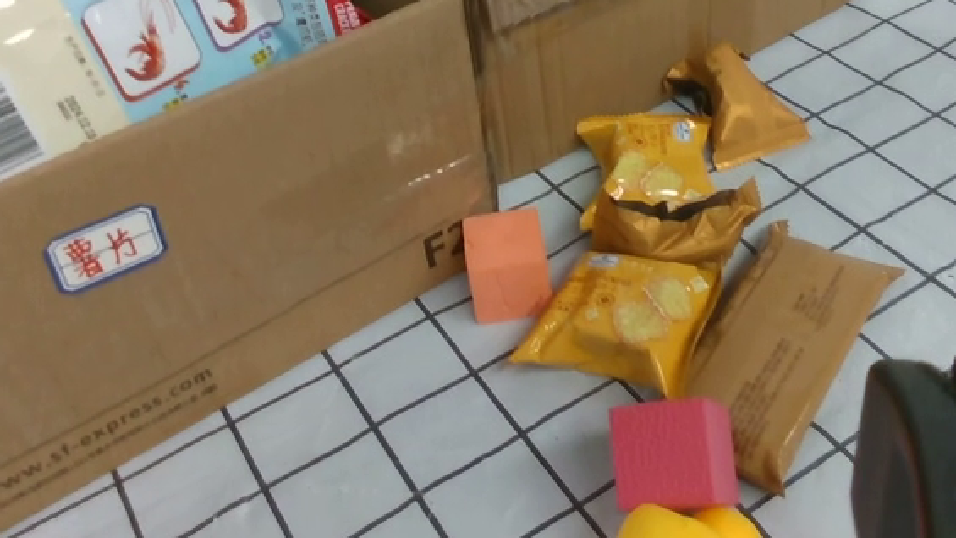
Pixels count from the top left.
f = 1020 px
The pink cube near x=674, y=466 is roughly 4.3cm across.
Measured from the camera, the orange snack packet near x=626, y=318 is 43.3cm away.
